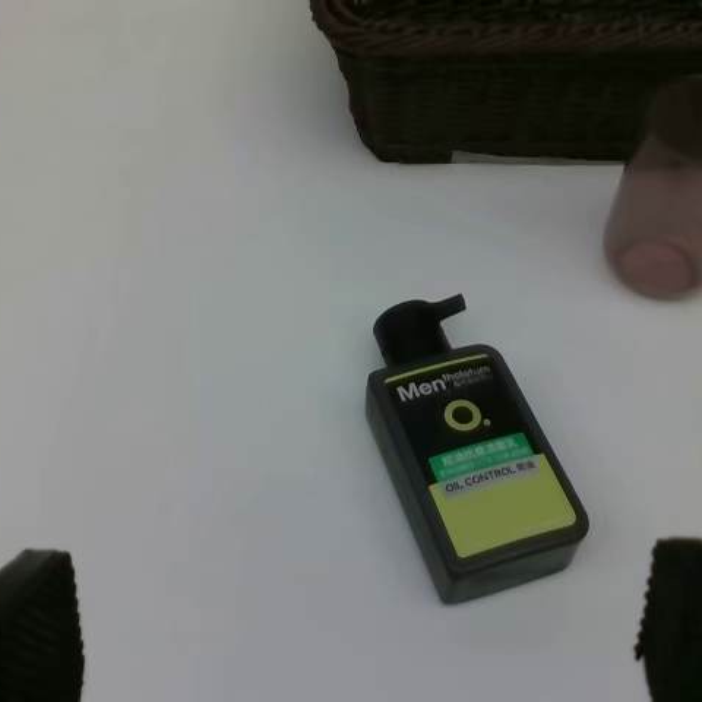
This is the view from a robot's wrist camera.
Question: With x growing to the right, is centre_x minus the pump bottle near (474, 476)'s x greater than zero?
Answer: no

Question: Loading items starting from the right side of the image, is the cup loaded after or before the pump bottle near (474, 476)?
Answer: before

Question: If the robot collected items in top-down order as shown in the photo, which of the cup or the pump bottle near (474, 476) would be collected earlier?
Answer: the cup

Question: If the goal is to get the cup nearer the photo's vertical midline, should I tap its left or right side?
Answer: right

